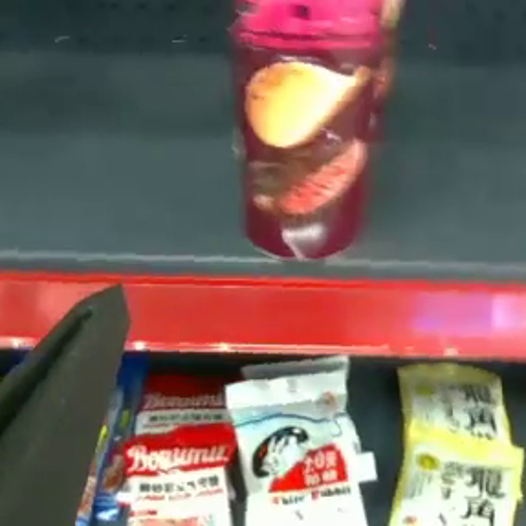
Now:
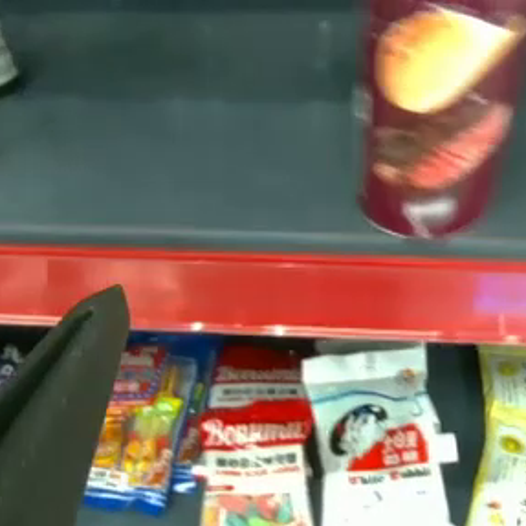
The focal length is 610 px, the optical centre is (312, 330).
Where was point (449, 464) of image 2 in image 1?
[368, 482]
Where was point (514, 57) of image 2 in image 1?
[360, 101]
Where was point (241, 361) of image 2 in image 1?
[167, 388]
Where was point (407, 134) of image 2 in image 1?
[277, 168]
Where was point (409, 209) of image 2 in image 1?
[286, 234]
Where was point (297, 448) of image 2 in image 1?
[220, 471]
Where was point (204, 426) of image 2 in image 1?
[129, 452]
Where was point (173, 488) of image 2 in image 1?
[96, 516]
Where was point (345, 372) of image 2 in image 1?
[268, 397]
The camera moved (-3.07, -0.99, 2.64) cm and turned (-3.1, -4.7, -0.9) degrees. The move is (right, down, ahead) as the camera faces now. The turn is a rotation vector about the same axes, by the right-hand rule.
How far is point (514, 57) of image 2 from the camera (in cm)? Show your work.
Same point in image 1: (360, 101)
Lens distortion: small
Without the rotation = (360, 101) rotated by (3.1, 4.7, 0.9) degrees = (416, 61)
Disparity in x = 416 - 514 = -98 px
Pixels from centre = 416 - 312 = 104 px
Depth = (focal length × move right - pixels from centre × move ahead) / disparity = (610 × (-3.07) - 104 × 2.64) / (-98) = (-1872.7 - 274.56) / (-98) = -2147.26 / (-98) = 21.9 cm
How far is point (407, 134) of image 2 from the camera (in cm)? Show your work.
Same point in image 1: (277, 168)
Lens distortion: small
Without the rotation = (277, 168) rotated by (3.1, 4.7, 0.9) degrees = (330, 132)
Disparity in x = 330 - 407 = -77 px
Pixels from centre = 330 - 312 = 18 px
Depth = (focal length × move right - pixels from centre × move ahead) / disparity = (610 × (-3.07) - 18 × 2.64) / (-77) = (-1872.7 - 47.52) / (-77) = -1920.22 / (-77) = 24.9 cm
